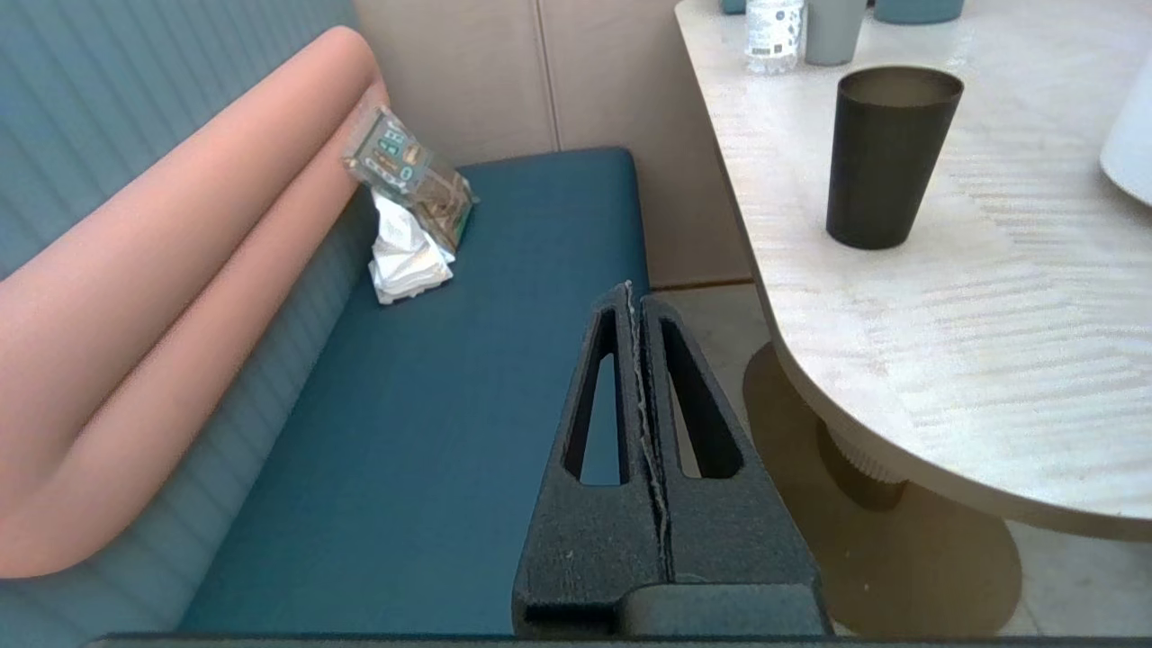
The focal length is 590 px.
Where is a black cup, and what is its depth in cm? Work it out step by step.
Pixel: (889, 152)
Opposite edges: (885, 248), (902, 66)
Apparent size = sqrt((902 - 885)^2 + (248 - 66)^2) = 183 px
True size: about 13.3 cm
Distance = focal length * true size / apparent size = 590 * 13.3 / 183 = 42.9 cm
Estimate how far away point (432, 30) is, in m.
1.38
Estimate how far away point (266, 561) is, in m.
0.70
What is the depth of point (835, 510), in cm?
113.3
